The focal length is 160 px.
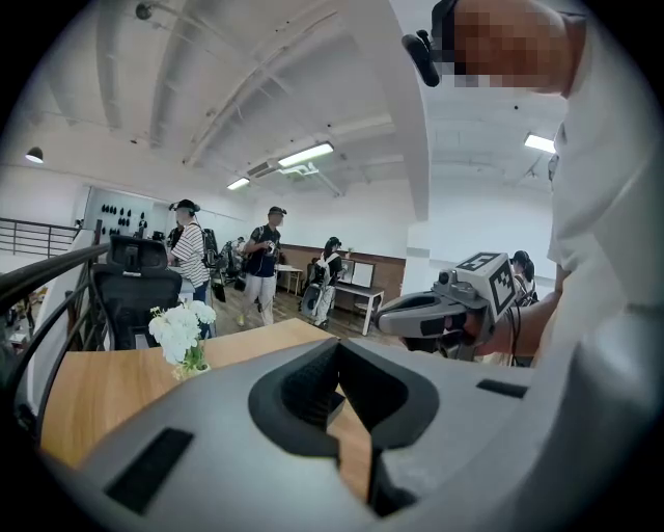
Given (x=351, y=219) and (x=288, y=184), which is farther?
(x=288, y=184)

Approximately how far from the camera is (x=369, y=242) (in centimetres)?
325.4

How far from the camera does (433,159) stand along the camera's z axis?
2.23 meters

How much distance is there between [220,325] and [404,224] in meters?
3.64

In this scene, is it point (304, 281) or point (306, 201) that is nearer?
point (304, 281)

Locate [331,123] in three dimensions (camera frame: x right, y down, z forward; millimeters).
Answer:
(-27, -2273, 2067)

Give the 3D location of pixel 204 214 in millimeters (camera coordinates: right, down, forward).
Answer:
(-4088, -1512, 4064)

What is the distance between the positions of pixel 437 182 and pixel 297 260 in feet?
12.37

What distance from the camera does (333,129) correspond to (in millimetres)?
2185

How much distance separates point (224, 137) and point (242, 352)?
419.9 cm

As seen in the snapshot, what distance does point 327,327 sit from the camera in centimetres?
256.3

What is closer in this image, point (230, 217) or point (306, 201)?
point (306, 201)

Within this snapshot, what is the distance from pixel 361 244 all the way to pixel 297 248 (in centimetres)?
186.6

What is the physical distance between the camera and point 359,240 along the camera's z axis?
3.37 m

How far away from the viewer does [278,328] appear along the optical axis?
2.707 ft

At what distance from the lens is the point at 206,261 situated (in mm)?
1266

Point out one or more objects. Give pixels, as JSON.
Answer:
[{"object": "flowers", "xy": [182, 324]}]

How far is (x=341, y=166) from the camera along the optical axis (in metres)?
3.06
